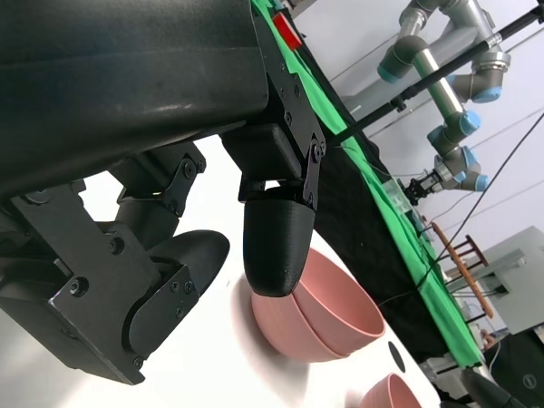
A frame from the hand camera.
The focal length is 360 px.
Prompt: farther from camera: point (531, 352) or the stacked bowls at (320, 306)?
Response: point (531, 352)

Prompt: Along the viewing direction, how far away is point (214, 214), in centimetres? Round it. Just the number.
Response: 35

Prompt: I'd like the distance from the camera to point (524, 296). Answer in centimetres. Round it. Just the number.
Response: 152

Prompt: How far away does point (519, 222) sit from the point where this was shot, in centimetres? Round it. Just the number.
Response: 225

Prompt: is point (25, 226) more distant from the lens than point (480, 113)
Response: no

